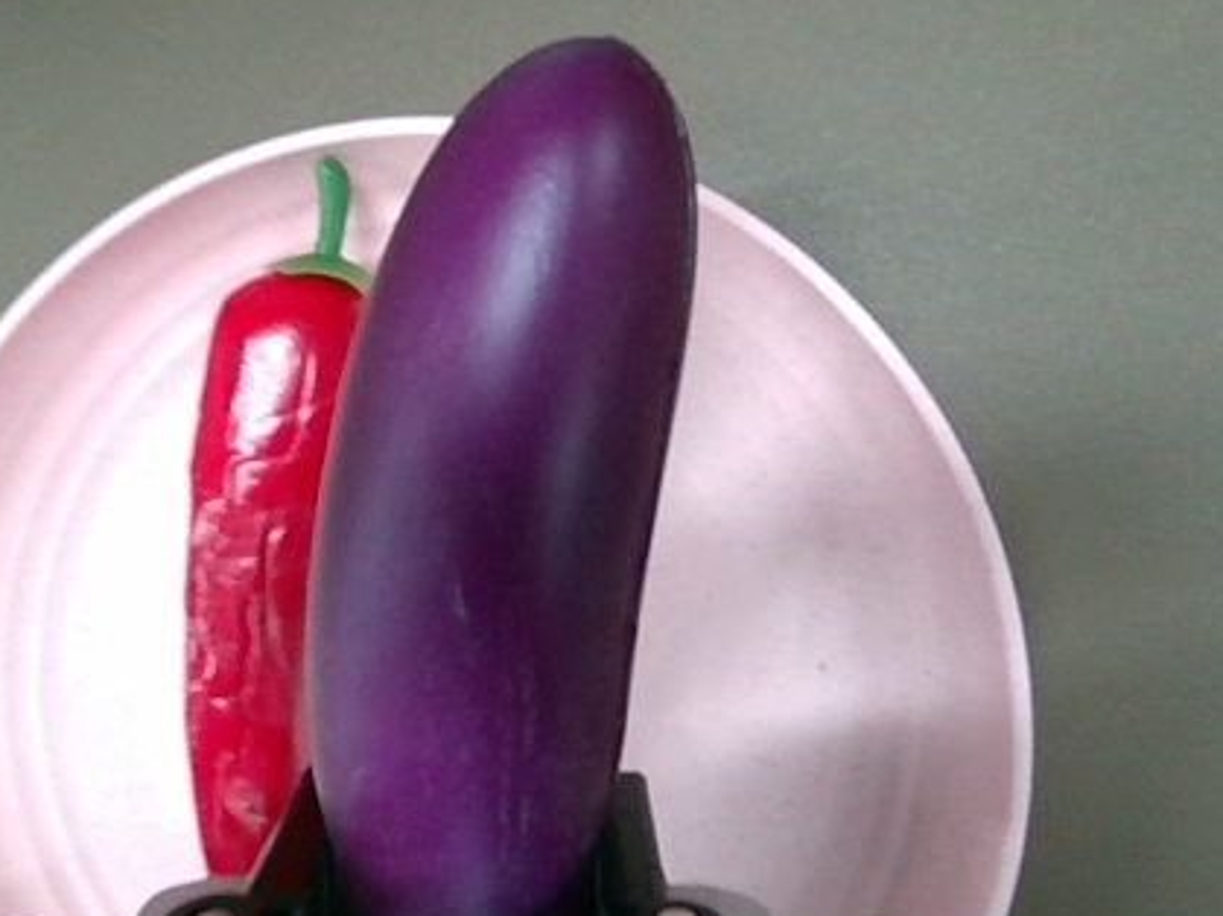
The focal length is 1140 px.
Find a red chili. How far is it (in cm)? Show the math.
Location: (249, 570)
Opposite edges: (207, 860), (296, 257)
Size in pixels = sqrt((296 - 207)**2 + (860 - 257)**2) = 610 px
Actual size ~ 10.8 cm
Depth = focal length * actual size / size in pixels = 1140 * 10.8 / 610 = 20.2 cm
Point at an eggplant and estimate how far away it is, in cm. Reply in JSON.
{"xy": [491, 570], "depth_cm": 11.4}
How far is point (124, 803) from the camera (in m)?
0.21
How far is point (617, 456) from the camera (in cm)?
11.6
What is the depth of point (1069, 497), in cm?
19.5
